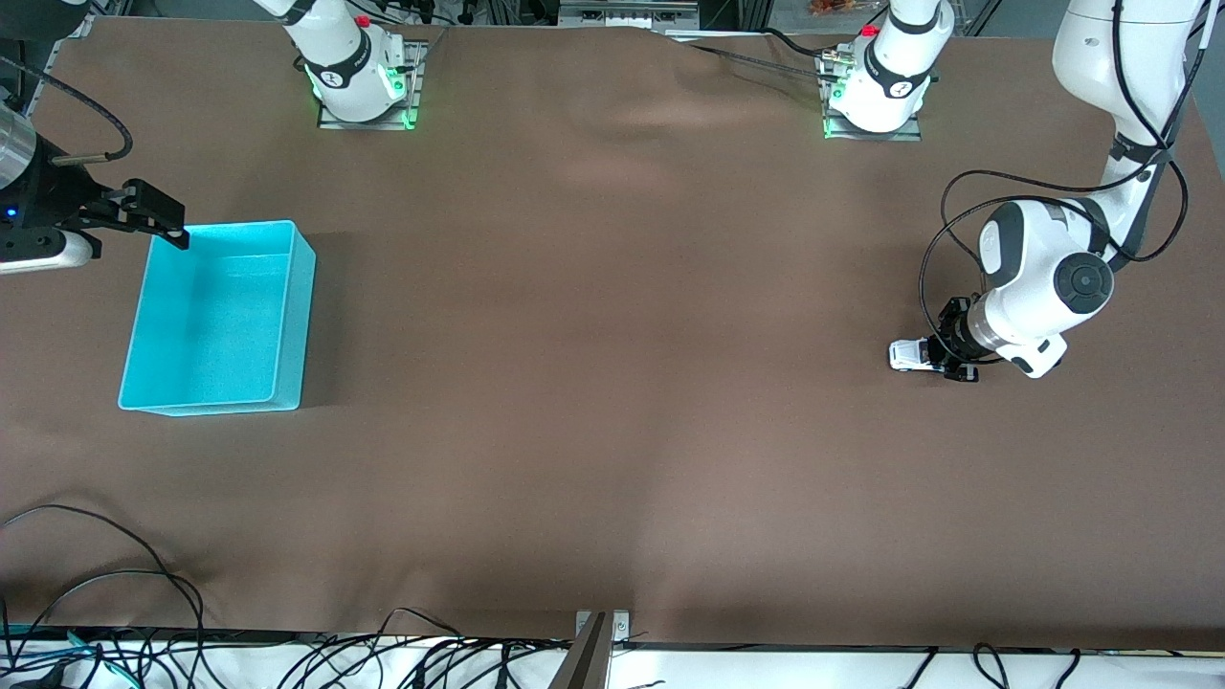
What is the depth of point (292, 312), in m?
1.061
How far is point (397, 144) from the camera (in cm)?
123.5
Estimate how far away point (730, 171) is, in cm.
121.5
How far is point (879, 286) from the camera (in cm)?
113.9
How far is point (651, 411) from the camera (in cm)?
106.5
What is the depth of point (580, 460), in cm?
103.9
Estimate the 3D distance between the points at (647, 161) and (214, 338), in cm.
85.2
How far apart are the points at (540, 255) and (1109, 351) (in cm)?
103.1
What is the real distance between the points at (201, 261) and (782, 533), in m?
1.139
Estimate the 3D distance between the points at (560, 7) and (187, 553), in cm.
204.1
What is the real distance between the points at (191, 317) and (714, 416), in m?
0.944
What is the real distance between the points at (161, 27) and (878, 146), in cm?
151.8
